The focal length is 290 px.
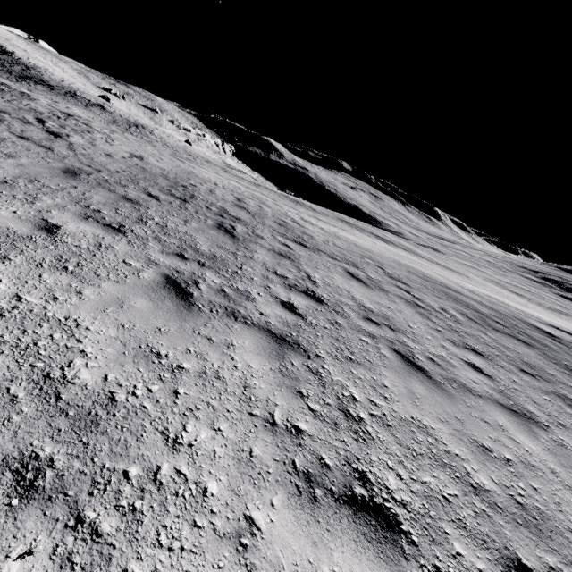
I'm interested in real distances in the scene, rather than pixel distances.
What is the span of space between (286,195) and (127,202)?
52818mm

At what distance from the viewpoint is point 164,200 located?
8.34m

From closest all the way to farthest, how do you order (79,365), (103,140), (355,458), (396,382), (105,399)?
(105,399), (79,365), (355,458), (396,382), (103,140)

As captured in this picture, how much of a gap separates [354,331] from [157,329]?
3422mm

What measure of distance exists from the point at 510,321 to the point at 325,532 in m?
12.7

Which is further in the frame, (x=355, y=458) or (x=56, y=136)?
(x=56, y=136)

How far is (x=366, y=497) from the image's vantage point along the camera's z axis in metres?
2.39

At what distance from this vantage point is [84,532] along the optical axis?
61.4 inches

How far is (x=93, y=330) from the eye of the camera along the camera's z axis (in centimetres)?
292

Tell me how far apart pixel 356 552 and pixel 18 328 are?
3.32m

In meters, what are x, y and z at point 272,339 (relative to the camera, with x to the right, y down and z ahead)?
(-0.20, 0.75, 4.04)

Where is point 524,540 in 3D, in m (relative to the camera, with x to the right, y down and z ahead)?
(2.16, 2.31, 2.59)

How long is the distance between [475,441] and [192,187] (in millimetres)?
11722

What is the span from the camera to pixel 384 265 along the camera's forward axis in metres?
12.2

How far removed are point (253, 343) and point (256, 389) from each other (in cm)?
81

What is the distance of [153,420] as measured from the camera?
2291mm

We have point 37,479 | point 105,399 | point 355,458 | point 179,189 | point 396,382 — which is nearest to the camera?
point 37,479

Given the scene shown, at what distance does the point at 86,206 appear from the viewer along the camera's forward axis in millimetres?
5844

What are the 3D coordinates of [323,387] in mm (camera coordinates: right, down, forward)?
(465, 1241, 3500)

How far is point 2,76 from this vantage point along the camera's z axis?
160 ft

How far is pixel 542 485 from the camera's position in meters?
3.36

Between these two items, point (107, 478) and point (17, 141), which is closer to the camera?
point (107, 478)

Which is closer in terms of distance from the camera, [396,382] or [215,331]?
[215,331]
